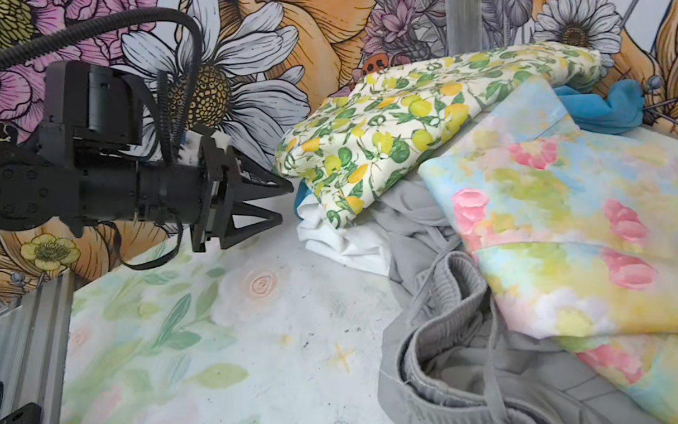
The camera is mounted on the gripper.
What's the camera depth reading for the point at (410, 140)?
34.6 cm.
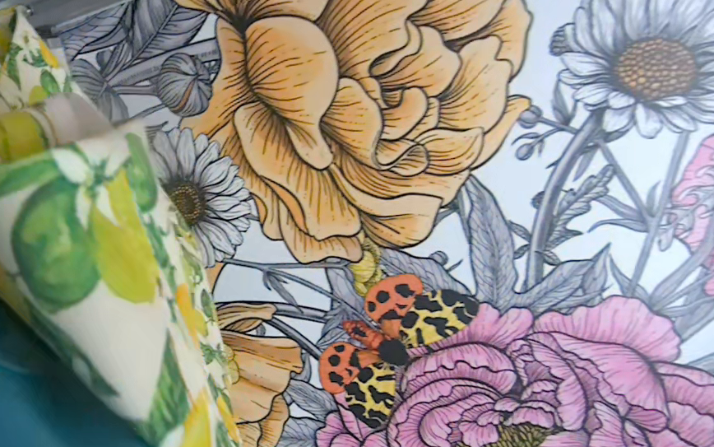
What's the camera depth reading for the point at (389, 410)?
56.9 cm.
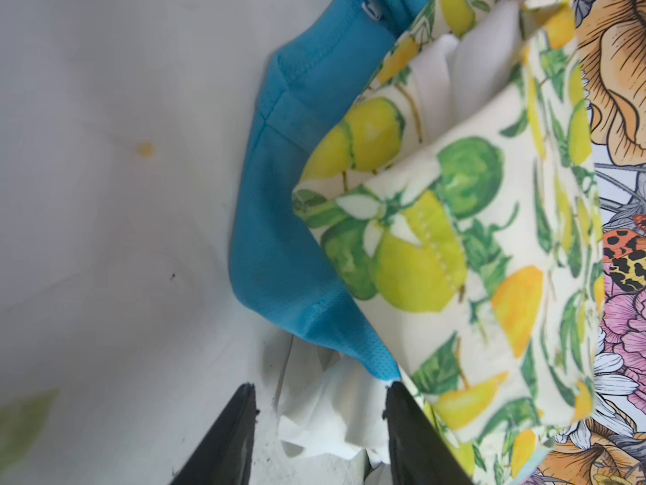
What's the camera depth reading for the point at (625, 274)?
40.6 cm.
